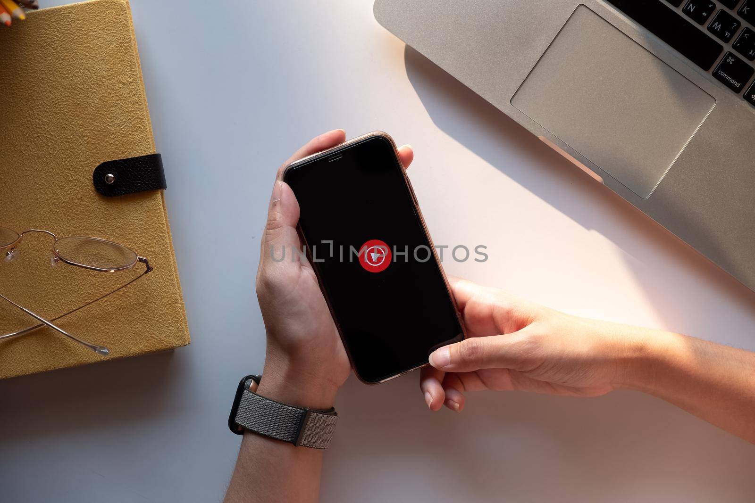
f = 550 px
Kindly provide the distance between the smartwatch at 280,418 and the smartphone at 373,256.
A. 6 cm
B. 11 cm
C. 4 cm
B
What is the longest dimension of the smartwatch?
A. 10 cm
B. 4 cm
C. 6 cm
C
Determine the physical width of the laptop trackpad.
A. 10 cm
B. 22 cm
A
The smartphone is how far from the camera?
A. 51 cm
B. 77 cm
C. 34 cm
C
